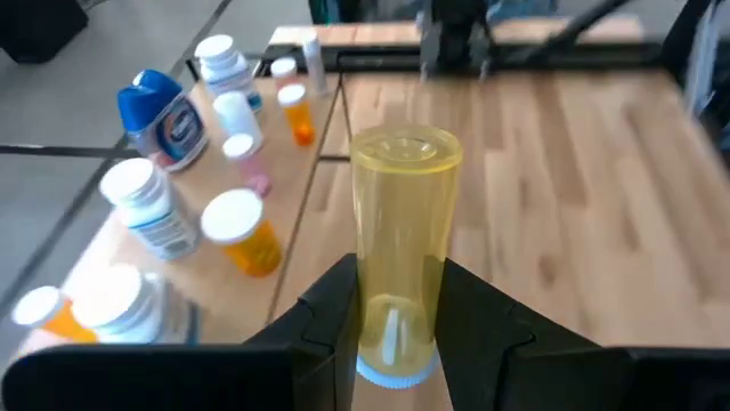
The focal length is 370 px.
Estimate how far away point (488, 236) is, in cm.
48.2
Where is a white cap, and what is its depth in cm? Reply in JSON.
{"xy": [232, 217], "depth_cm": 26.9}
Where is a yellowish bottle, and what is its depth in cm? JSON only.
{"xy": [404, 155], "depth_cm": 7.7}
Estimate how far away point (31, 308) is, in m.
0.244
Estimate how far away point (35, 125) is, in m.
2.187
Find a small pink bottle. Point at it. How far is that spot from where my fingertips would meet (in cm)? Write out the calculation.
Where the fingertips would meet: pixel (401, 273), depth ≈ 11.0 cm
Small pink bottle: pixel (240, 147), depth ≈ 32.2 cm
Forward = object depth − fingertip depth = 32.2 − 11.0 = 21.2 cm
Right of the fingertips ≈ -12.1 cm
Down from the fingertips ≈ -7.2 cm
Total distance = √(forward² + right² + down²) = √(21.2² + (-12.1)² + (-7.2)²) = 25.4 cm
